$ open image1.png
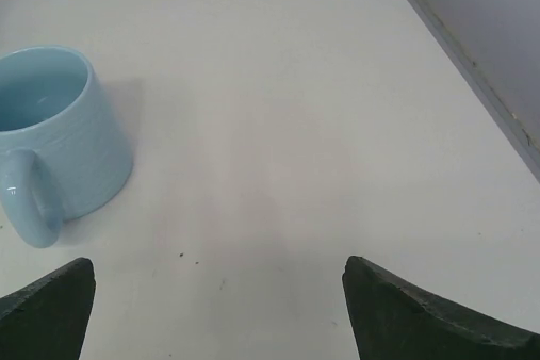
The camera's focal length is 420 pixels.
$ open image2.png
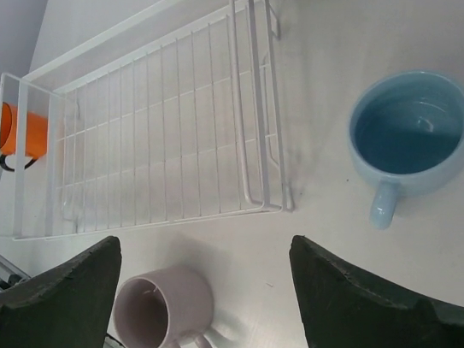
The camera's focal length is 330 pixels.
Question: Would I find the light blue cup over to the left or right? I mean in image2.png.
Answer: right

